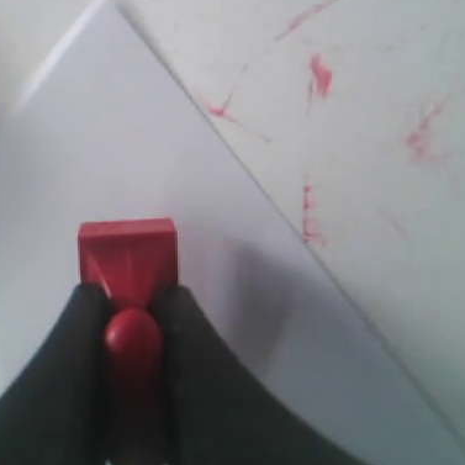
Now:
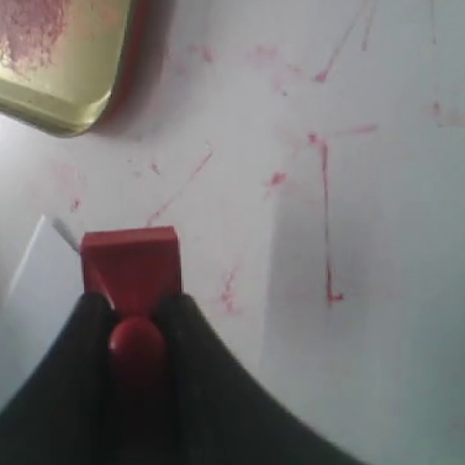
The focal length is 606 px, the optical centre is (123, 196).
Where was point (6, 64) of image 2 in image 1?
out of view
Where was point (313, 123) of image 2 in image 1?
out of view
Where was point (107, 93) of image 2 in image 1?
out of view
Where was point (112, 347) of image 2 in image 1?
on the gripper
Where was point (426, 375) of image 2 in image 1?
out of view
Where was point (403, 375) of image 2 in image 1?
out of view
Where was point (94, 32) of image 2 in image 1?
out of view
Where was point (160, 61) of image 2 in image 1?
out of view
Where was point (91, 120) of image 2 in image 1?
out of view
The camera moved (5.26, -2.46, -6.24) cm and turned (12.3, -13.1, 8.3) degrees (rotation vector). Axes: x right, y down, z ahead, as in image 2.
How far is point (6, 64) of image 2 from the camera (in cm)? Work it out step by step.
Match in image 1: out of view, so can't triangulate
Depth ≈ 22.8 cm
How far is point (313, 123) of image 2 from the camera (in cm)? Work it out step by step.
Match in image 1: out of view, so can't triangulate
Depth ≈ 14.8 cm
